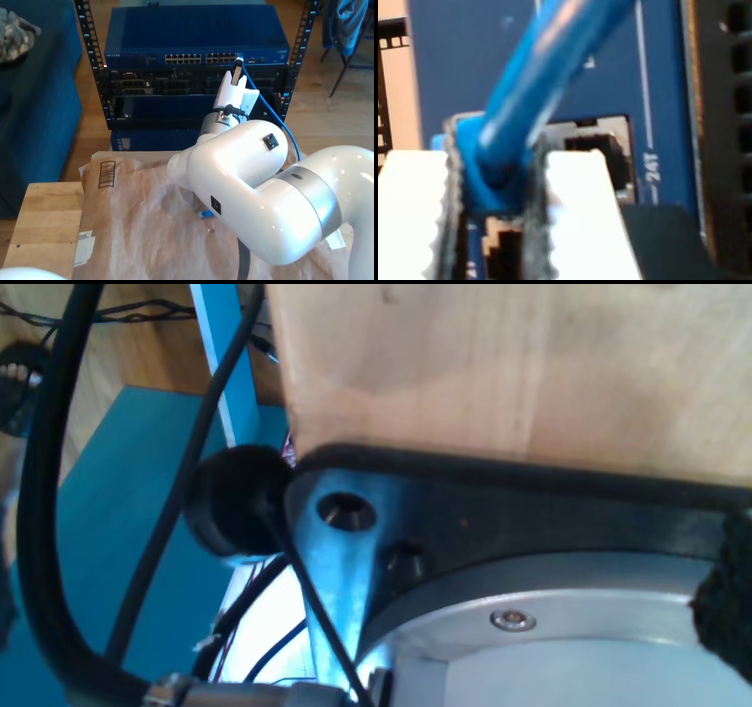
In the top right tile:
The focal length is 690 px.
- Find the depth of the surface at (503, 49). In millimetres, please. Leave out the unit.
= 113
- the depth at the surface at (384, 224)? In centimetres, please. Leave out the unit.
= 8.7
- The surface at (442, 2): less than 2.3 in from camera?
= No.
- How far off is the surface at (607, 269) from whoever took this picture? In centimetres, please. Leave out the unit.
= 8.0
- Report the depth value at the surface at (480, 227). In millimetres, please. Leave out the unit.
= 114
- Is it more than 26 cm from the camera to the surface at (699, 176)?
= No.
